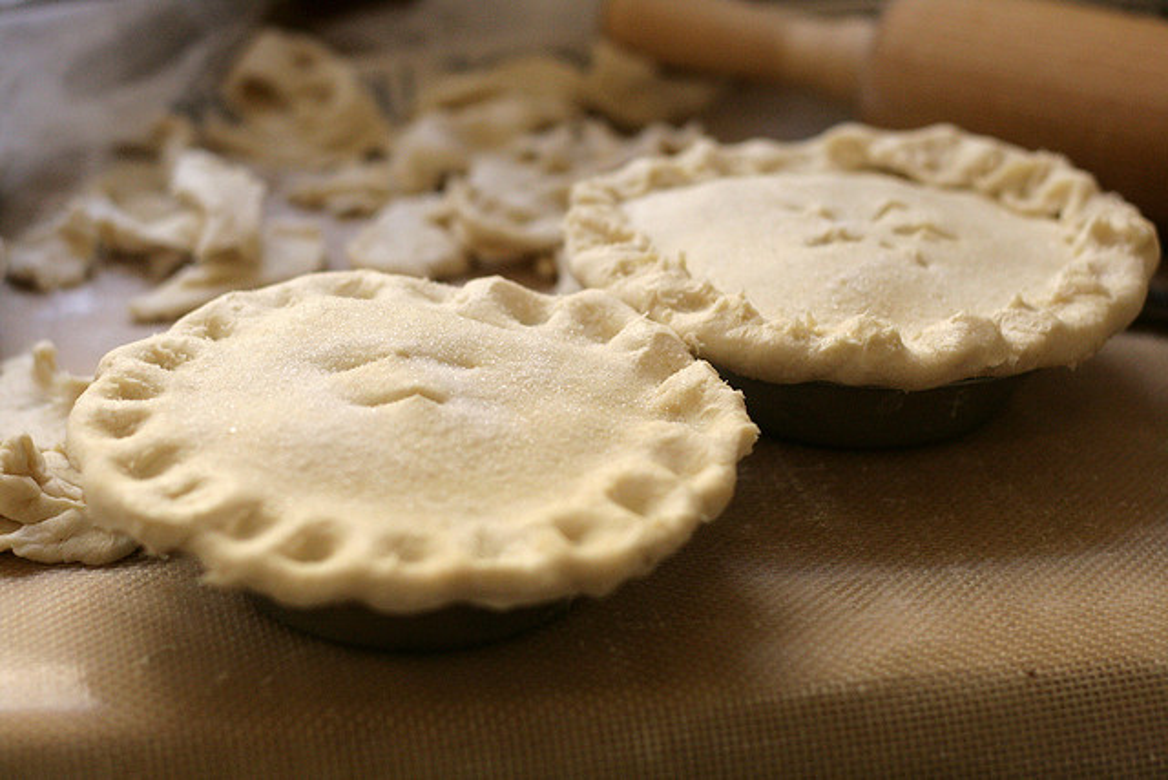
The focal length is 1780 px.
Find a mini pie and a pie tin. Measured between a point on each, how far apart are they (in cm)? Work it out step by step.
Mini pie: pixel (407, 441), depth ~ 36.5 cm
Pie tin: pixel (413, 625), depth ~ 36.0 cm
Offset in the image plane ~ 3.7 cm
Depth offset = 36.5 - 36.0 = 0.5 cm
Distance = sqrt(offset in the image plane**2 + depth offset**2) = sqrt(3.7**2 + 0.5**2) = 3.7 cm
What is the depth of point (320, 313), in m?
0.409
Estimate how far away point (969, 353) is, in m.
0.414
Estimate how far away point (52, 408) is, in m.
0.445
